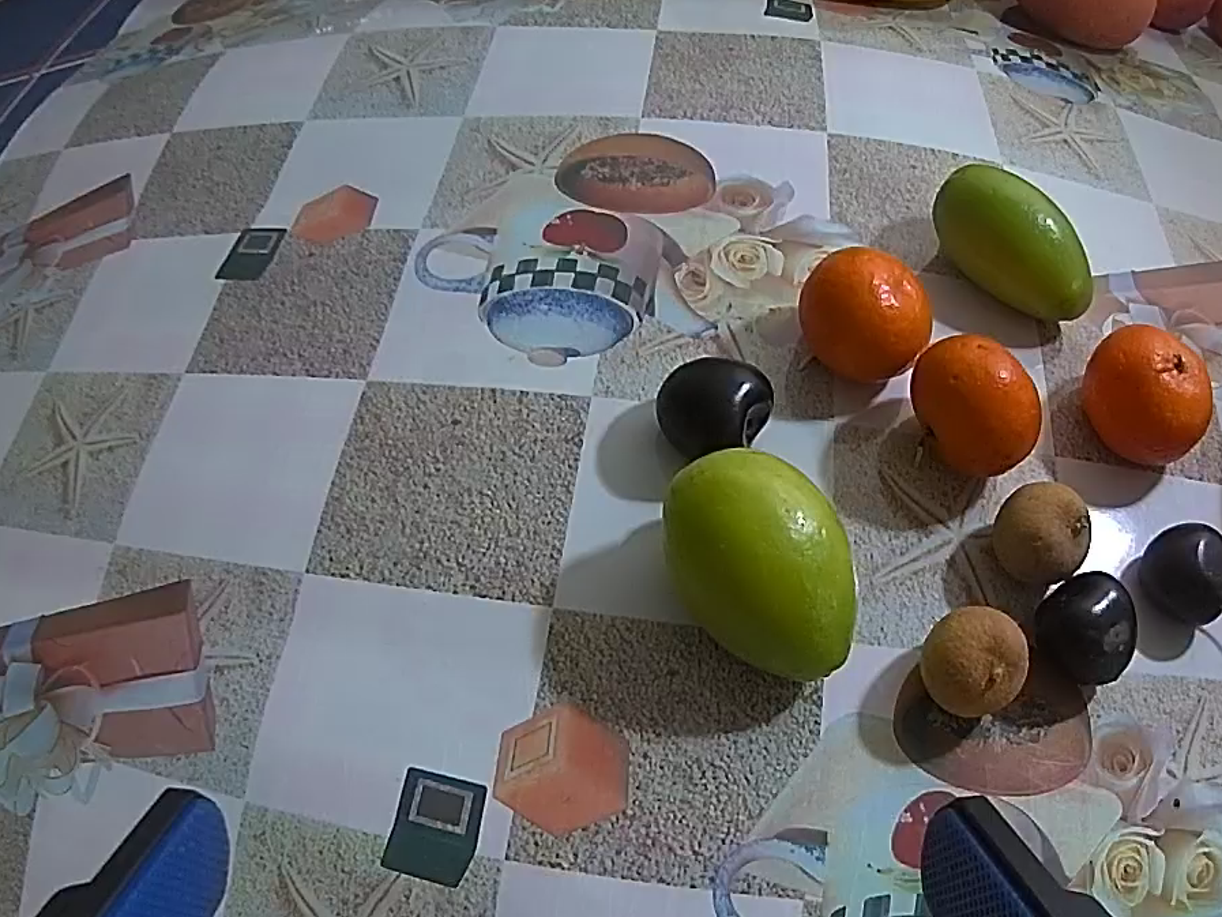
**Question:** If the large green fruit at [760, 566] tows the dark fruit at [1086, 622] behind it, which way is the pair heading in the image, left or right?
**Answer:** left

**Question:** If the large green fruit at [760, 566] is tapped gently on its left side as the camera sees it, so it shifts a bit, are the dark fruit at [1086, 622] and the large green fruit at [760, 566] further apart or closer together afterwards?
**Answer:** closer together

